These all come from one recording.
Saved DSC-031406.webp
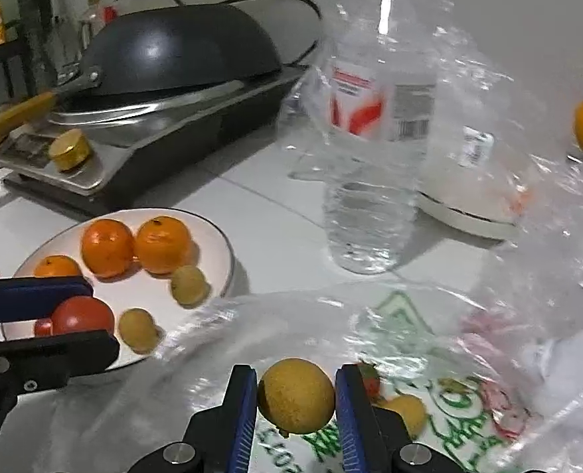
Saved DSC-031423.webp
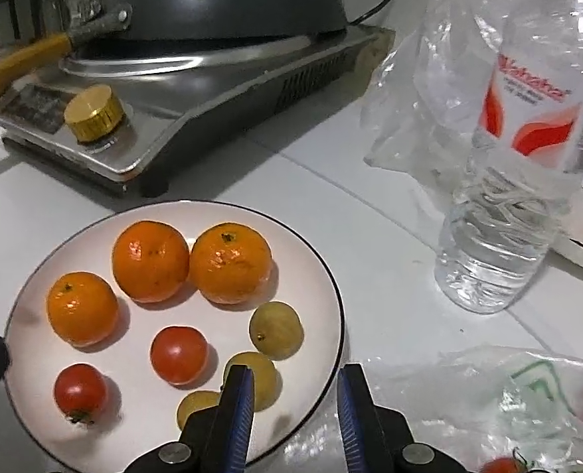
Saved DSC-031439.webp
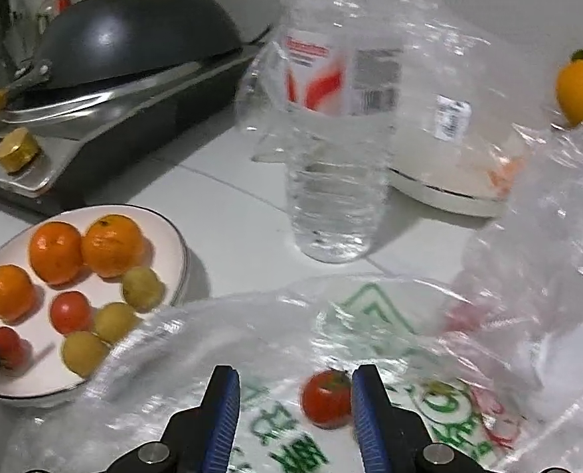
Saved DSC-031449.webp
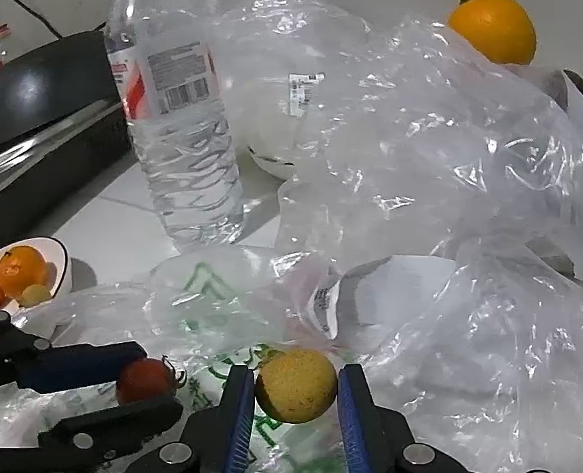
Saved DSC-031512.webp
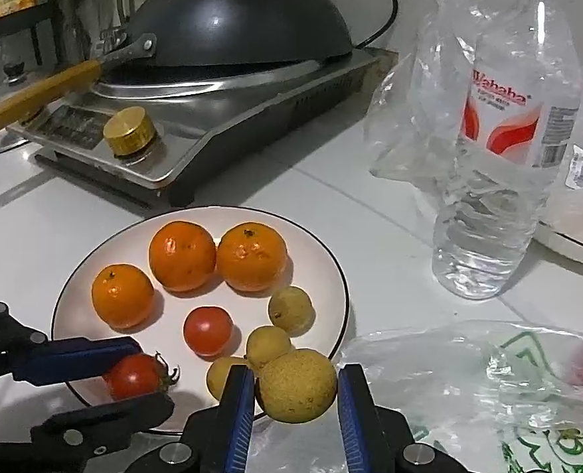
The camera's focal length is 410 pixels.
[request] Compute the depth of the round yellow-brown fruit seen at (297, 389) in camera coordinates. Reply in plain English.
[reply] Roughly 11.3 cm from the viewpoint.
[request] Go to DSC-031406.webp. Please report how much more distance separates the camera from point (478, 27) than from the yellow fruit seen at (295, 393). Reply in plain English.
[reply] It's 35.0 cm farther away.
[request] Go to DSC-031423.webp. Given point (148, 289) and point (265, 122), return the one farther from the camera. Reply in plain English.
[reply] That would be point (265, 122).
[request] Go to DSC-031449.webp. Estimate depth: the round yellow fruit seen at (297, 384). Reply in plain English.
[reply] The camera is 11.4 cm from the round yellow fruit seen at (297, 384).
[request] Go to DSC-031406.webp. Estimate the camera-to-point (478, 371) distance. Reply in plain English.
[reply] Looks like 18.9 cm.
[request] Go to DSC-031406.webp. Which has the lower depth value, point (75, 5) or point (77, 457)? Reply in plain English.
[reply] It looks like point (77, 457) is nearer.
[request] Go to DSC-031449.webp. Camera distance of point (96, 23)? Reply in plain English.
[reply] The camera is 62.5 cm from point (96, 23).
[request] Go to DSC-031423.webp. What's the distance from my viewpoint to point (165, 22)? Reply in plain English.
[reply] Approximately 33.4 cm.
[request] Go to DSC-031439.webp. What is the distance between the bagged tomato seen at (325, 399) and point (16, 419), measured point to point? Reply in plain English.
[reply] 18.2 cm
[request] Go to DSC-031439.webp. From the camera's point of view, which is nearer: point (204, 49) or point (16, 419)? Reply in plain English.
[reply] Point (16, 419), I think.
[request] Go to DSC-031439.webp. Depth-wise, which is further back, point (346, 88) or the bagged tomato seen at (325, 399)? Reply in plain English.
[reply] It's point (346, 88).
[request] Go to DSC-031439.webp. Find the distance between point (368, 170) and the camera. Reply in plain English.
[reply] It's roughly 24.5 cm from the lens.
